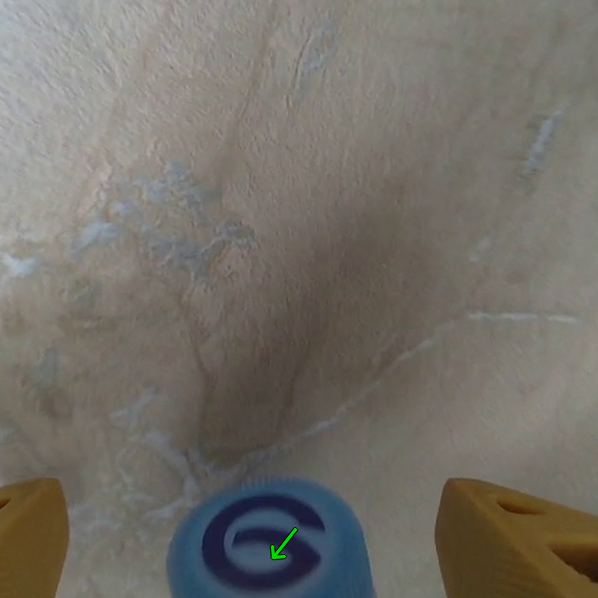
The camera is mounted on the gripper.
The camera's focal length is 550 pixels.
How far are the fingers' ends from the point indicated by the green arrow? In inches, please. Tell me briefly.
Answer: Around 0.5 inches to the point indicated by the green arrow.
